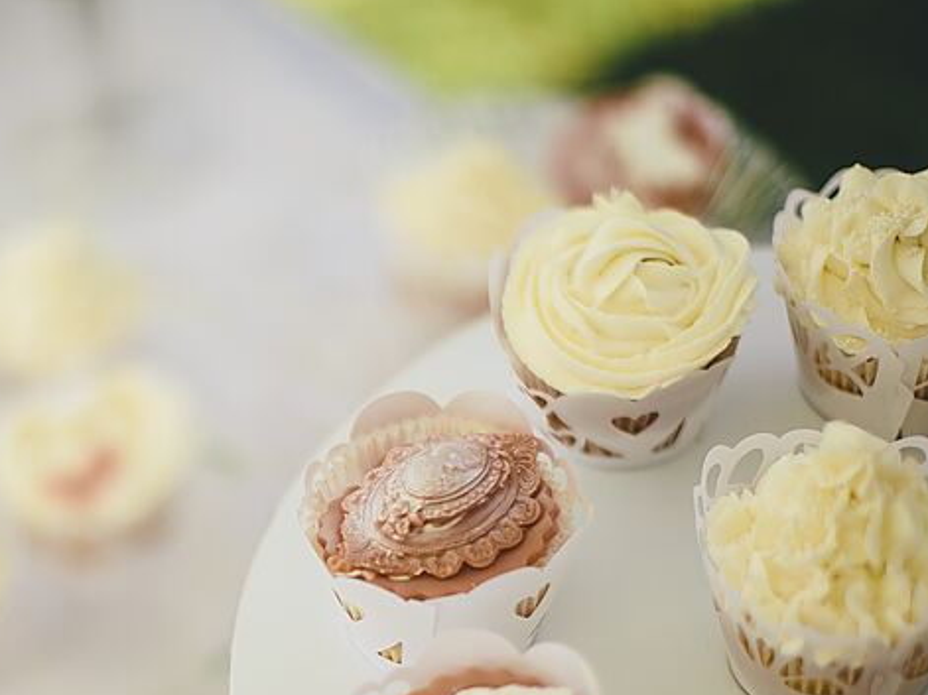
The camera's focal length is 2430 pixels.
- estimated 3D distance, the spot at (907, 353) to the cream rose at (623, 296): 8 cm
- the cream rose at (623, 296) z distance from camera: 65 cm
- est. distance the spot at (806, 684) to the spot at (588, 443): 10 cm
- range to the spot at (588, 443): 67 cm
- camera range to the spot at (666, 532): 66 cm
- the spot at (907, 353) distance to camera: 64 cm
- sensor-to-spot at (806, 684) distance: 61 cm
